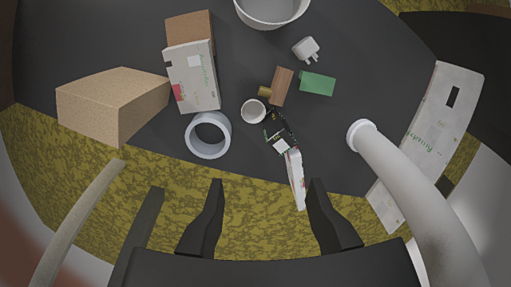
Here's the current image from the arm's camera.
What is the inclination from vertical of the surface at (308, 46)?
89 deg.
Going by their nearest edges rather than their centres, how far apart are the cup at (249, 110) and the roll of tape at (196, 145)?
4 centimeters.
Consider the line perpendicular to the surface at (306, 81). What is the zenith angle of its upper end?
1 deg.
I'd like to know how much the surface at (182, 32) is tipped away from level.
0 deg.
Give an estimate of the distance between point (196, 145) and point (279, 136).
19 centimeters.
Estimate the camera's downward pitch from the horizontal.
61 deg.
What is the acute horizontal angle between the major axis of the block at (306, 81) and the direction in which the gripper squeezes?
7 deg.
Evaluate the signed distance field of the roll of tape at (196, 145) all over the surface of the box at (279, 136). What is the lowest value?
7 centimeters.
